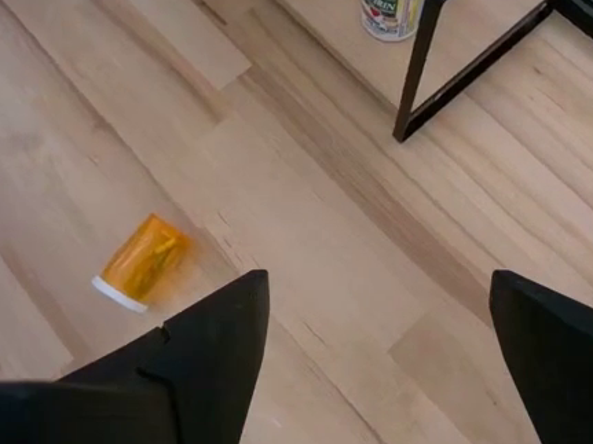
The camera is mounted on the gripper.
- Suppose the photo fades out column by column, beginning on the right. Is the white cap seen at (101, 283) gone before the middle of the picture?
- no
- Suppose the image is mirrored so that its left and right trade places. Is the white cap seen at (101, 283) then on the left or right side?
- right
